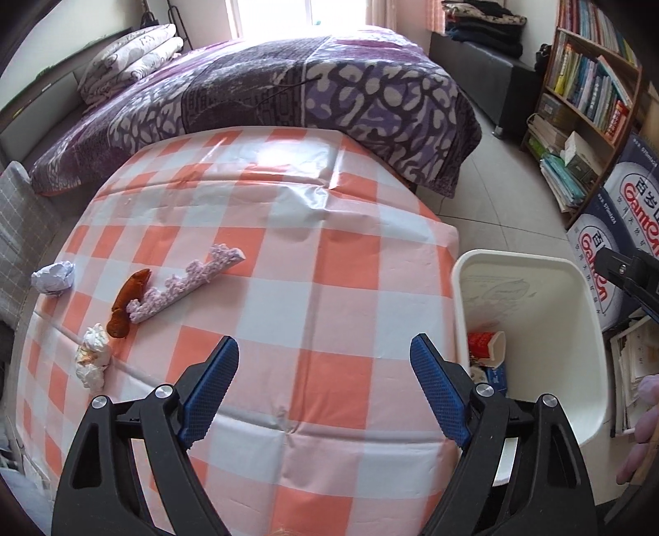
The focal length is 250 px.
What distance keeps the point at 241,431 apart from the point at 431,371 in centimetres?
14.8

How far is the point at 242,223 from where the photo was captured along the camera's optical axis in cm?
25.4

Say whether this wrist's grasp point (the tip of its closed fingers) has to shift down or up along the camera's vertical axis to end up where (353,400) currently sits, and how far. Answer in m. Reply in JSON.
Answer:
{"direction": "down", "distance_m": 0.057}

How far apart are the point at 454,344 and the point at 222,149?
0.39m

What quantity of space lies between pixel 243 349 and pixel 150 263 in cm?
16.0

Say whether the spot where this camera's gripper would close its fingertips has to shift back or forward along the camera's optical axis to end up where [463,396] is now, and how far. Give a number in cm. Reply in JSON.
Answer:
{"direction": "back", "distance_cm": 6.1}

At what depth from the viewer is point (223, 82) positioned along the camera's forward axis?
1.162 feet

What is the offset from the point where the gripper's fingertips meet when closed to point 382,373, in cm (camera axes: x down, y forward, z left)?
(4.0, 4.4, -4.3)

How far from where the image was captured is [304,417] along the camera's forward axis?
0.16m

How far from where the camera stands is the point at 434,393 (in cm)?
8.5

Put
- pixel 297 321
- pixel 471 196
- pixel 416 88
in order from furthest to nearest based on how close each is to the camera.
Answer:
pixel 471 196 > pixel 416 88 > pixel 297 321

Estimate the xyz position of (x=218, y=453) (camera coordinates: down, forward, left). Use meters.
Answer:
(0.138, 0.145, 0.082)

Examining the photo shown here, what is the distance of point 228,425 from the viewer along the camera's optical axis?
6.23 inches

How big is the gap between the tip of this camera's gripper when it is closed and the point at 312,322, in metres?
0.07

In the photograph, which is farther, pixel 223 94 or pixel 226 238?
pixel 223 94

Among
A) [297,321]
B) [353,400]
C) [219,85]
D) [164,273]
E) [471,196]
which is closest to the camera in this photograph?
[353,400]

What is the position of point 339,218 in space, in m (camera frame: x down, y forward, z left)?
(-0.053, 0.241, -0.014)

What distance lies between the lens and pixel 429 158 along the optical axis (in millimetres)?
368

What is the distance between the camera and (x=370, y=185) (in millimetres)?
295

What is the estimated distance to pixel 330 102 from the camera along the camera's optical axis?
0.36 meters

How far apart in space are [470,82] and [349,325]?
4.961 ft

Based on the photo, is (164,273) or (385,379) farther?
(164,273)

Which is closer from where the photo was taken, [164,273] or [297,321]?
[297,321]

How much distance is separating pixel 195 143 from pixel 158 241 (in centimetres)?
22.0

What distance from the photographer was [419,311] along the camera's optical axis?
7.75 inches

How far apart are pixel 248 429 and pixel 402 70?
20.79 inches

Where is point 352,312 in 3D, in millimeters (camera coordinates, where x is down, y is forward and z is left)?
(31, 201, -22)
